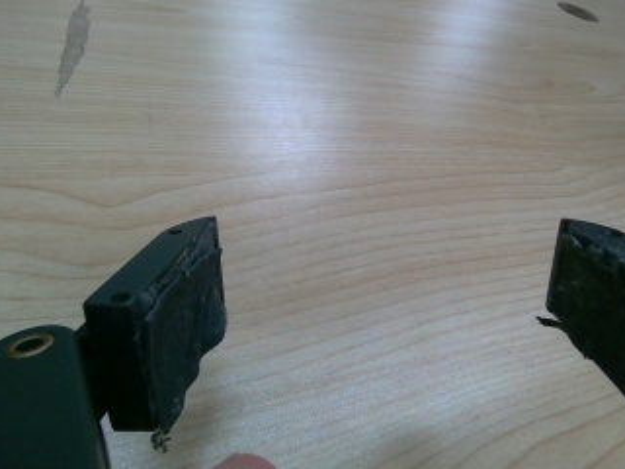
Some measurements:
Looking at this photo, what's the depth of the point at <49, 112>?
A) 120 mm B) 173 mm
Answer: B
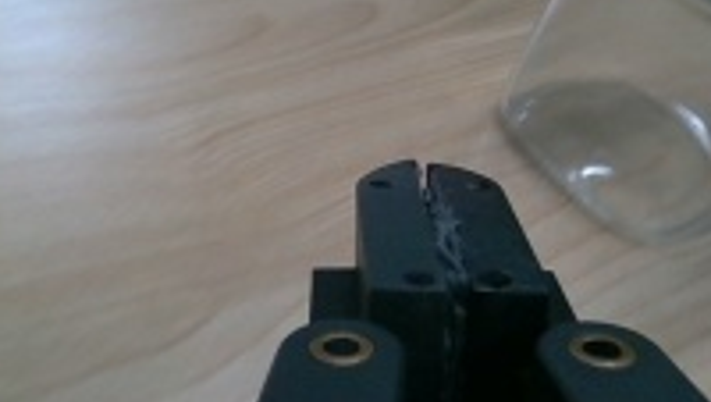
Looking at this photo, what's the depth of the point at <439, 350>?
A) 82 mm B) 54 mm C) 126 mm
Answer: A
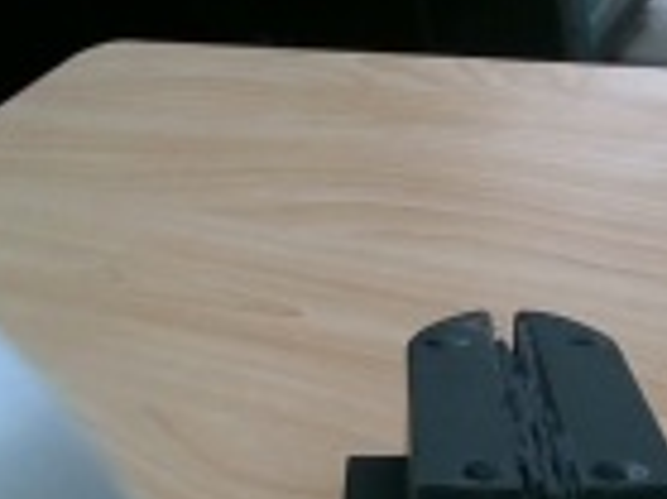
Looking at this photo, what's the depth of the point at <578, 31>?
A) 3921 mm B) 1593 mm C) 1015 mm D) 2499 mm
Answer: B
